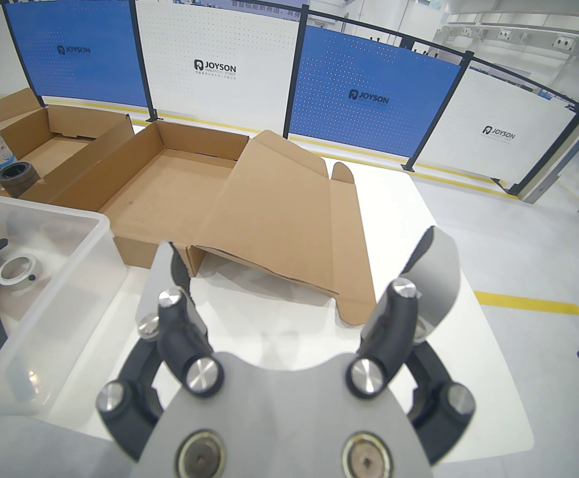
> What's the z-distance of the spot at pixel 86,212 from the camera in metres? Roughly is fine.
0.2
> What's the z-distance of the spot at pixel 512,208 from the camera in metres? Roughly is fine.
2.2
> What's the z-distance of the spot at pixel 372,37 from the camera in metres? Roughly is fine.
1.8
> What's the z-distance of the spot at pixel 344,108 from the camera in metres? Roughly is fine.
2.2
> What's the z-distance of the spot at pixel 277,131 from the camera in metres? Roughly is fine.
2.4
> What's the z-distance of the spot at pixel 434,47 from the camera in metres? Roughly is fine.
1.8
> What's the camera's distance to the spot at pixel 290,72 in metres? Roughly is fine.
2.0
